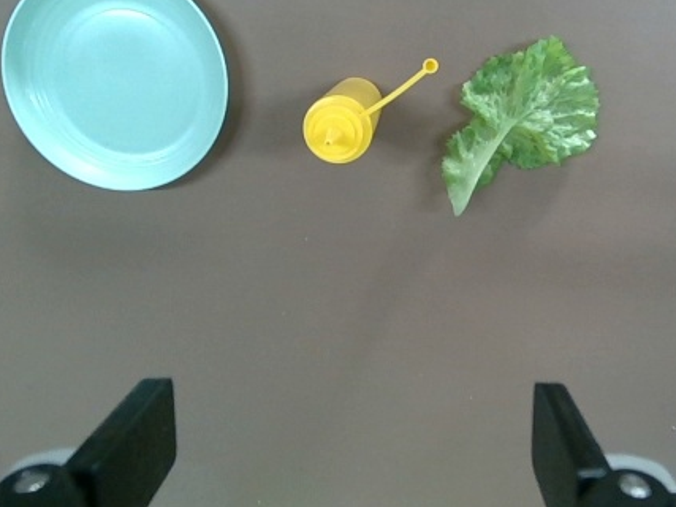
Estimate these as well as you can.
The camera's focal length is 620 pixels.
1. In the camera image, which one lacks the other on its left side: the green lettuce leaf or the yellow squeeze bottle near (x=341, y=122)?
the yellow squeeze bottle
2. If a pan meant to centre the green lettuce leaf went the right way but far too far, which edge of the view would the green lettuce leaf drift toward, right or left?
left
